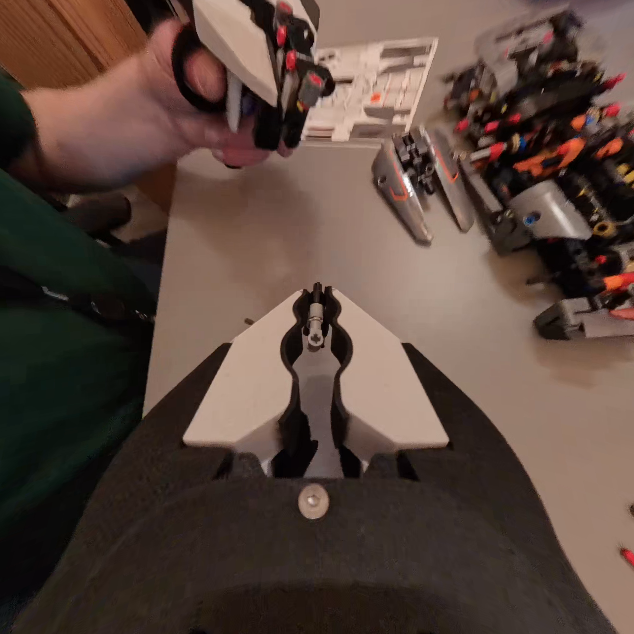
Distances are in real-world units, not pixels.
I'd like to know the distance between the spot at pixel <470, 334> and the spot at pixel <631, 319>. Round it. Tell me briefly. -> Just about 0.08 metres.
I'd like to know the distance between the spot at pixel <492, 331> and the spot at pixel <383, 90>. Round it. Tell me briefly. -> Just about 0.29 metres.
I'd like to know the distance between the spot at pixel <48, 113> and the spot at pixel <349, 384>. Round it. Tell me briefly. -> Just about 0.40 metres.
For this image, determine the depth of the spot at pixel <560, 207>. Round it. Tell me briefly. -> Somewhere near 0.16 metres.
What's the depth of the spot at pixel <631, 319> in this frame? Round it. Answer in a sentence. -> The depth is 0.13 metres.
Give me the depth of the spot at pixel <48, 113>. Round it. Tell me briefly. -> 0.27 metres, roughly.
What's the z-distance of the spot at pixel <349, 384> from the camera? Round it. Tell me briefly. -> Maybe 0.08 metres.
